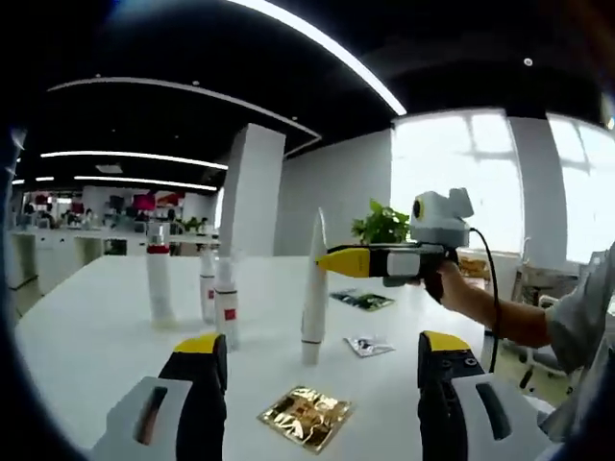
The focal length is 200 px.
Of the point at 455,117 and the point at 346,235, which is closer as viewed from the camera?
the point at 455,117

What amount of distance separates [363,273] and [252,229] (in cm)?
283.9

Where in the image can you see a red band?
(159, 250)

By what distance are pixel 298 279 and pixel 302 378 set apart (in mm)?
498

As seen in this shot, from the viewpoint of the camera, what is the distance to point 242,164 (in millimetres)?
2644

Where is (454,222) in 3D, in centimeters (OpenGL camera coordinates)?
(15.8, 2.4, -19.7)

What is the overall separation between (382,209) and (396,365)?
37.82 inches

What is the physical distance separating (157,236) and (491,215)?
249.0 cm

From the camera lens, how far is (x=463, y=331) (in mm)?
292

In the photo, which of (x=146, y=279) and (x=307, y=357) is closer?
(x=307, y=357)

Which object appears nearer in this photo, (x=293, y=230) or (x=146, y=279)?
(x=146, y=279)

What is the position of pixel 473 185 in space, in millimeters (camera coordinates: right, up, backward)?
(1725, 631, -1708)

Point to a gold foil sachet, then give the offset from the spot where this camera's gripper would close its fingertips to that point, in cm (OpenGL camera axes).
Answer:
(307, 414), offset (-0.7, -10.2, -0.9)

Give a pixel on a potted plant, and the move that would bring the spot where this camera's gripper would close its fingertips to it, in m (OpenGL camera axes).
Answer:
(382, 226), offset (0.334, 0.134, -0.871)

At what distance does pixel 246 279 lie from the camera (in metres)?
0.61

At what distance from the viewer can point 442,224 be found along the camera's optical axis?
19.7 cm

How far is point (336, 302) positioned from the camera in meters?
0.48

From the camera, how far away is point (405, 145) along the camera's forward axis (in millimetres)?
2308

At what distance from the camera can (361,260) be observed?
19.1cm

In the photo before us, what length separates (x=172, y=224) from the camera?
11.037 feet

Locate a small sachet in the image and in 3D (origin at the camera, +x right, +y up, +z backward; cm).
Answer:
(370,345), at (7.9, -15.4, -27.2)
